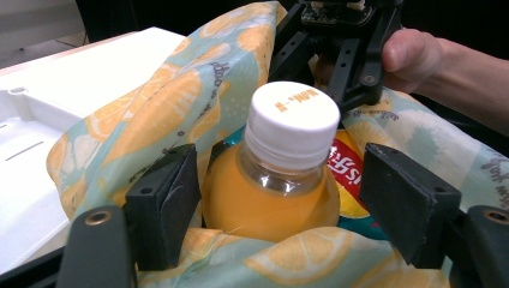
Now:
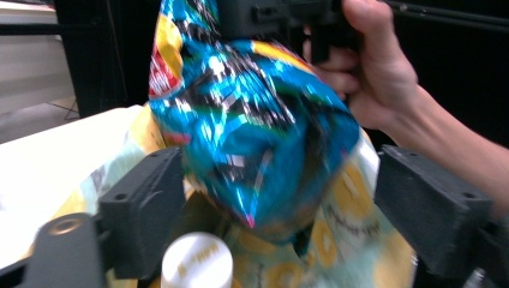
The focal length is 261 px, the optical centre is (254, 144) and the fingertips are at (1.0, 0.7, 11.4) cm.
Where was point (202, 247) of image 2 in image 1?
[298, 92]
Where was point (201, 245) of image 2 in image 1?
[295, 87]
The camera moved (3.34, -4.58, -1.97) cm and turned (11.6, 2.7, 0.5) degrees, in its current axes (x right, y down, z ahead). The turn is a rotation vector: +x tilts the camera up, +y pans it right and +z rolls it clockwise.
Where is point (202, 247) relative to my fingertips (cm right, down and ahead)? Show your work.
Match in image 1: (298, 92)
Lens distortion: small
With the camera's turn undone = (298, 92) rotated by (-11.6, -2.7, -0.5) degrees = (284, 145)
Parallax in y = 145 - 247 = -102 px
Pixels from centre = 145 - 144 = 1 px
Depth = (focal length * move down - pixels from centre * move ahead) / parallax = (261 * (-4.58) - 1 * (-1.97)) / (-102) = (-1195.38 - (-1.97)) / (-102) = -1193.41 / (-102) = 11.7 cm
Right of the camera = (x - centre x) * depth / focal length = (202 - 254) * 11.7 / 261 = -2.3 cm
Down from the camera = (y - centre y) * depth / focal length = (247 - 144) * 11.7 / 261 = 4.6 cm
Offset = (right, down, depth) - fingertips = (-2.3, 4.6, 11.7) - (1.0, 0.7, 11.4) = (-3.3, 3.9, 0.3) cm
If I closed now, would that point be between the fingertips? no
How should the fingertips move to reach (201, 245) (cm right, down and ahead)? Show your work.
Match in image 1: (295, 87)
Lens distortion: small
With the camera's turn undone = (295, 87) rotated by (-11.6, -2.7, -0.5) degrees = (281, 141)
Parallax in y = 141 - 245 = -104 px
Pixels from centre = 141 - 144 = -3 px
Depth = (focal length * move down - pixels from centre * move ahead) / parallax = (261 * (-4.58) - (-3) * (-1.97)) / (-104) = (-1195.38 - 5.91) / (-104) = -1201.29 / (-104) = 11.6 cm
Right of the camera = (x - centre x) * depth / focal length = (201 - 254) * 11.6 / 261 = -2.4 cm
Down from the camera = (y - centre y) * depth / focal length = (245 - 144) * 11.6 / 261 = 4.5 cm
Offset = (right, down, depth) - fingertips = (-2.4, 4.5, 11.6) - (1.0, 0.7, 11.4) = (-3.4, 3.8, 0.2) cm
If I closed now, would that point be between the fingertips? no
